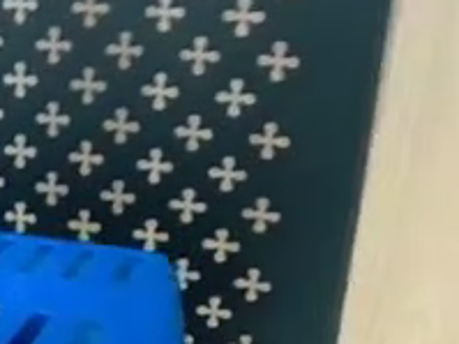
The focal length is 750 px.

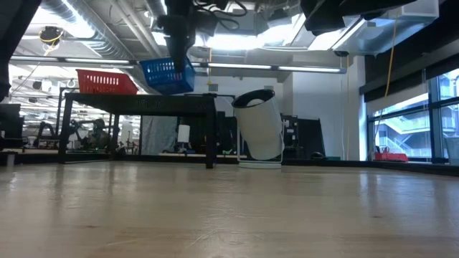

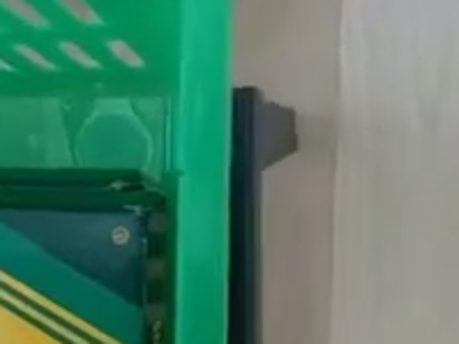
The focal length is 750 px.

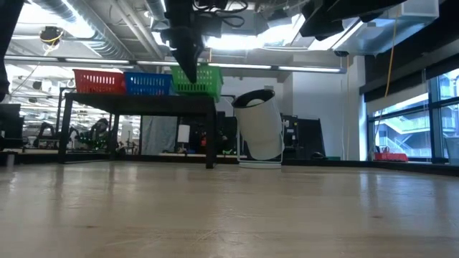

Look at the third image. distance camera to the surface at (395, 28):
28.3 cm
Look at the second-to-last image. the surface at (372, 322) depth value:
28.6 cm
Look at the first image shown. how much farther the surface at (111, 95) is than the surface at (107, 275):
4.0 cm
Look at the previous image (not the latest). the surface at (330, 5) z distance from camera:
28.6 cm
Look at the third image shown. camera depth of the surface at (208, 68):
8.0 cm
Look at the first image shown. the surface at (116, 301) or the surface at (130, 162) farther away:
the surface at (130, 162)
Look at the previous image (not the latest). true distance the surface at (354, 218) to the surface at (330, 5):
7.7 cm
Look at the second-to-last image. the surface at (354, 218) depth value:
28.6 cm
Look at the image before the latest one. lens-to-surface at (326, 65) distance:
28.6 cm
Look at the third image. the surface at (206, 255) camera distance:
7.9 cm
